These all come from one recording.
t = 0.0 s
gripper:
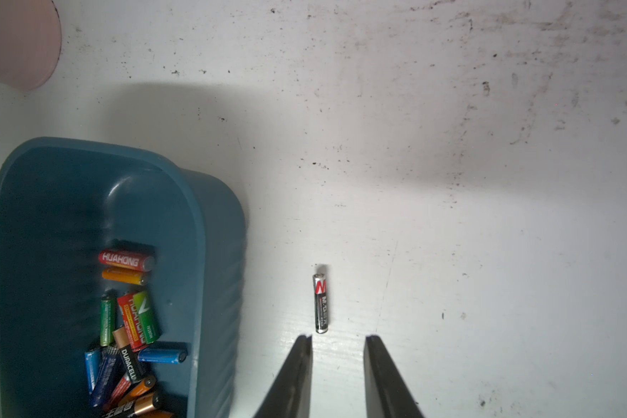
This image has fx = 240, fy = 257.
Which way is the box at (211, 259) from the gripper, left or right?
I'd say left.
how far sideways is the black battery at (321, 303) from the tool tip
Roughly 0.8 centimetres to the left for the black battery at (321, 303).
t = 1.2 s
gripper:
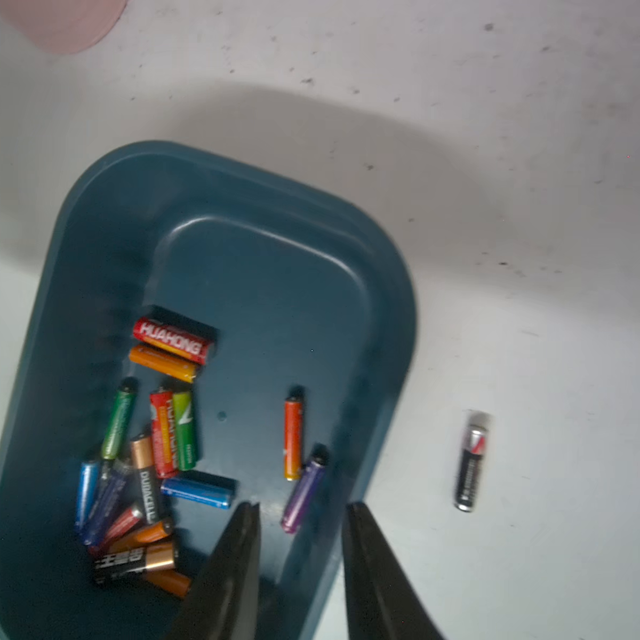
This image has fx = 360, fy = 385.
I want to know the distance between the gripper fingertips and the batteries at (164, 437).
It's 14.1 centimetres.
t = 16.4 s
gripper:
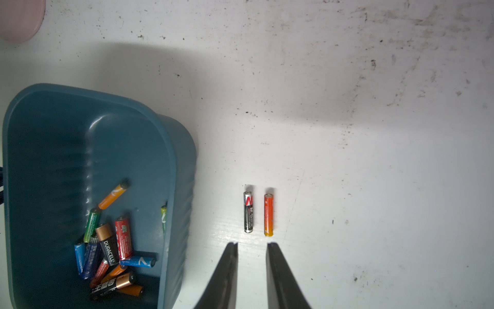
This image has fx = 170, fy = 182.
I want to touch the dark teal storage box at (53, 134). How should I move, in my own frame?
20.4 centimetres to the left, 2.4 centimetres up and 10.6 centimetres forward, gripper frame.
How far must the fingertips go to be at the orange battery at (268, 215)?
That's about 9.5 centimetres.
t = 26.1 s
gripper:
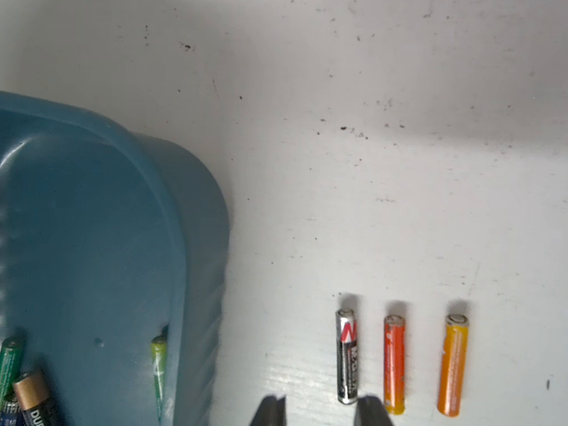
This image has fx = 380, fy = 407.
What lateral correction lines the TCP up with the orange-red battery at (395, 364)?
It's 3.9 centimetres to the right.
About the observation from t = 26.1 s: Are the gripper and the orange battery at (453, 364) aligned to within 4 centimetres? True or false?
false
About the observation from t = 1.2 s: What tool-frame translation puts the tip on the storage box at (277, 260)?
Estimate: 0.9 centimetres to the left, 2.3 centimetres up and 13.9 centimetres forward.
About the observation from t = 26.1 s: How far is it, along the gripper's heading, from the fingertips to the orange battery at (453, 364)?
The orange battery at (453, 364): 6.1 centimetres.
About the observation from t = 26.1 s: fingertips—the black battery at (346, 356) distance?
Close to 8.8 centimetres.
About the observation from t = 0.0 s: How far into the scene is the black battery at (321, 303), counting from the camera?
It's roughly 18.4 centimetres from the lens.
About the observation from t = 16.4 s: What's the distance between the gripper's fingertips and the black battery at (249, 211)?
About 9.4 centimetres.
